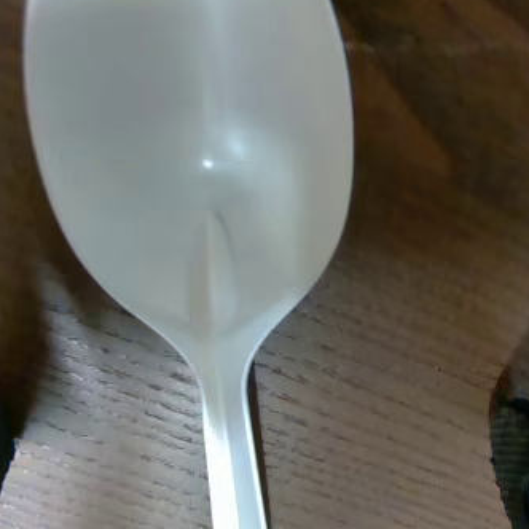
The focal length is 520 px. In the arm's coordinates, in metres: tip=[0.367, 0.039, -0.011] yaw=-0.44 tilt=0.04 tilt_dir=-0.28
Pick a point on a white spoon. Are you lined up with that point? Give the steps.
White spoon: pixel (185, 67)
Going straight down, the gripper lands at: (239, 426)
Error right in the image ≈ -0.007 m
Error up in the image ≈ 0.063 m
Image right, in the arm's axes = (cos(yaw), sin(yaw)) = (cos(-0.44), sin(-0.44)) = (0.905, -0.426)
Image up, in the arm's axes = (-sin(yaw), cos(yaw)) = (0.426, 0.905)
Move = error right · image right + error up · image up = -0.007 · (0.905, -0.426) + 0.063 · (0.426, 0.905) = (0.021, 0.060) m
New position = tip + move = (0.367, 0.039) + (0.021, 0.060) = (0.388, 0.099) m
Distance to move = √(0.021² + 0.060²) = 0.064 m
Lined up (within 0.02 m)? 0.064 ≥ 0.02, so no
